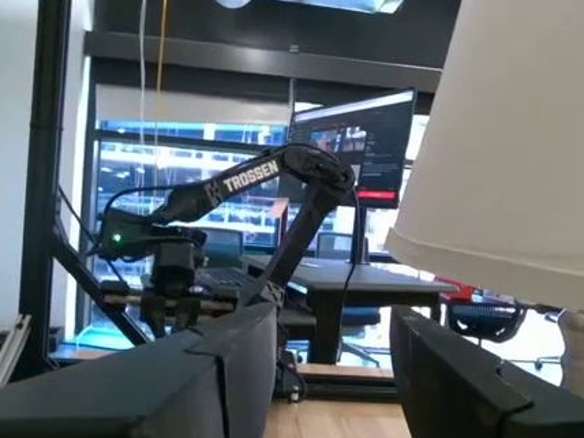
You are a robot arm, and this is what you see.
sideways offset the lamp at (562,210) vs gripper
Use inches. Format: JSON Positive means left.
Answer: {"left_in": -4.0}
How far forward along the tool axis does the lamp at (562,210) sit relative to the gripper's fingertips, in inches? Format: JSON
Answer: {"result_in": 3.3}
